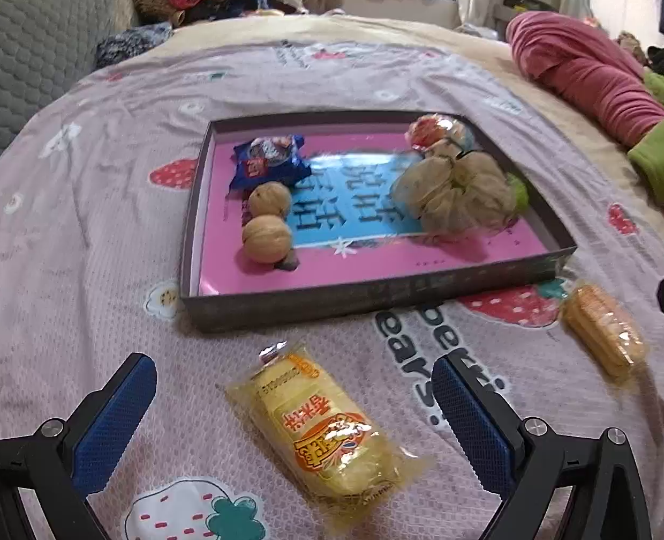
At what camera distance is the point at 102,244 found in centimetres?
22.5

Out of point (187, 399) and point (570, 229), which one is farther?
point (570, 229)

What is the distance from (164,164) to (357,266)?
23.2 cm

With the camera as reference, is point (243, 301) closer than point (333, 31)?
Yes

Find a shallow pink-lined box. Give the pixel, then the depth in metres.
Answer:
[217, 311], 0.183 metres

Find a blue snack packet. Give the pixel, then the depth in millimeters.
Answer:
[268,158], 269 millimeters

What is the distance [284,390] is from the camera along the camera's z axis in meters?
0.147

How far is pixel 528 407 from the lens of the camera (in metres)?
0.161

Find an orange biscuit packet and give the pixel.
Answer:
(605, 330)

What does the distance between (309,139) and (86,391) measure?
1.029 feet

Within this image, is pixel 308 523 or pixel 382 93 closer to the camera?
pixel 308 523

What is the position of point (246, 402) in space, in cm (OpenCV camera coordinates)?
(-4.5, 7.2, 16.4)

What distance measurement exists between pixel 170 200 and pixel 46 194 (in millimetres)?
172

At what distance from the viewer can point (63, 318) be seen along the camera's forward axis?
0.572 ft

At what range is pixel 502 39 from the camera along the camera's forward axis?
2.123 m

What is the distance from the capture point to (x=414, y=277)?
0.641 ft

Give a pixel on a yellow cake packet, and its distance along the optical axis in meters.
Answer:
(326, 435), 0.133 meters

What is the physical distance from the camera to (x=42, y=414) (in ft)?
0.416

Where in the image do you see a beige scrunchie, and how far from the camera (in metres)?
(458, 193), 0.234 metres

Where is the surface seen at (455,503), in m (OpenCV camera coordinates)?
(0.065, 0.116, 0.127)

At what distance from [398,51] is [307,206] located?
24.59 inches

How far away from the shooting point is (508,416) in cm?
7.5
